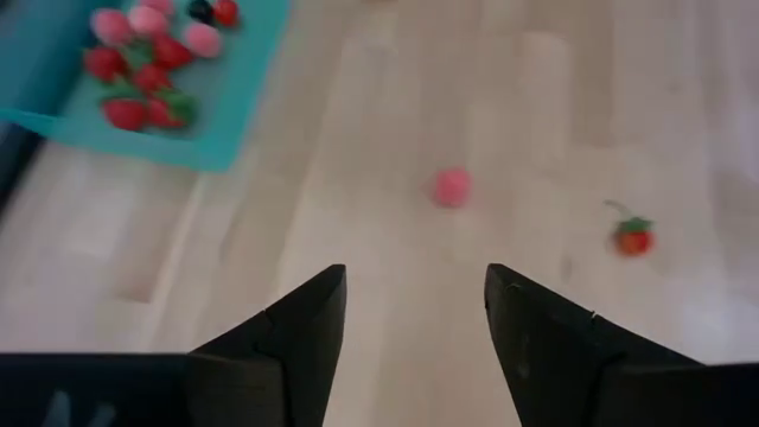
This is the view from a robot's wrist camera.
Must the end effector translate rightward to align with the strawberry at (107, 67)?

No

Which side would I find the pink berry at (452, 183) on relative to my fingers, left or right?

Right

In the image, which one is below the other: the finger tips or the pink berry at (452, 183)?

The finger tips

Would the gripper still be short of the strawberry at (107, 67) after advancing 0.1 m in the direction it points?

Yes

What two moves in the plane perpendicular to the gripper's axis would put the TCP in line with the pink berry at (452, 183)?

4.7 cm to the right, then 2.8 cm down

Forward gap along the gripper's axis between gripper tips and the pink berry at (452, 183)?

About 21.8 cm

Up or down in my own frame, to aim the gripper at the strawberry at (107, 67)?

Up

